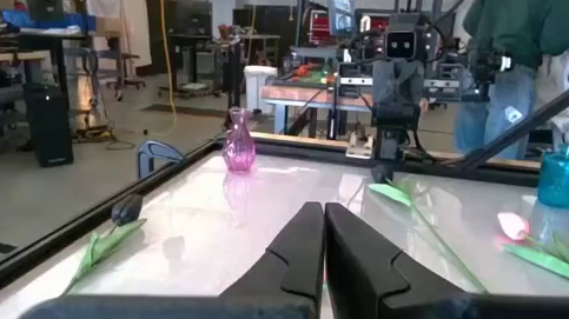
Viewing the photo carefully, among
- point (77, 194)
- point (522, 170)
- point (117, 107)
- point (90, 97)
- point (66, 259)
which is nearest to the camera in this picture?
point (66, 259)

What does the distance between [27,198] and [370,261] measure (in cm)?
297.8

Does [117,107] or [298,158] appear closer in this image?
[298,158]

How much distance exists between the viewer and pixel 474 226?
530 millimetres

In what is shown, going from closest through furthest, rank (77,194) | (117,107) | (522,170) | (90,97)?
(522,170) < (77,194) < (90,97) < (117,107)

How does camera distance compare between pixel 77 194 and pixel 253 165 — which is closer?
pixel 253 165

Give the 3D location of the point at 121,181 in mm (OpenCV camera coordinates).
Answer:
(-1206, 166, 2849)

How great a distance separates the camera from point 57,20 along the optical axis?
3.951 m

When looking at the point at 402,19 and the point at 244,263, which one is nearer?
the point at 244,263

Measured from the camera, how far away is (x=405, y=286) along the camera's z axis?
0.198 ft

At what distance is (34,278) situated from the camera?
15.25 inches

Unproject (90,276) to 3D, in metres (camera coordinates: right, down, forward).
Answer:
(-0.200, 0.120, 0.395)

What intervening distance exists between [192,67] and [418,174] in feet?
16.787

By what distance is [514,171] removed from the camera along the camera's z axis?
0.718m

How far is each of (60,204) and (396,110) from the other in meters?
2.416

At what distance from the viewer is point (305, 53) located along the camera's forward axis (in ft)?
9.411

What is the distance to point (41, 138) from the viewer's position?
3.065 m

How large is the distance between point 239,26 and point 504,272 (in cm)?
520.8

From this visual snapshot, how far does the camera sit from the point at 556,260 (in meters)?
0.446

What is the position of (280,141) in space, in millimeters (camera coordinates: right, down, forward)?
(-7, -39, 847)

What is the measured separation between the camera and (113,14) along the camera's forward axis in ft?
17.435

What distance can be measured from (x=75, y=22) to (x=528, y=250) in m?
4.776

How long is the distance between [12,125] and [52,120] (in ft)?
3.427
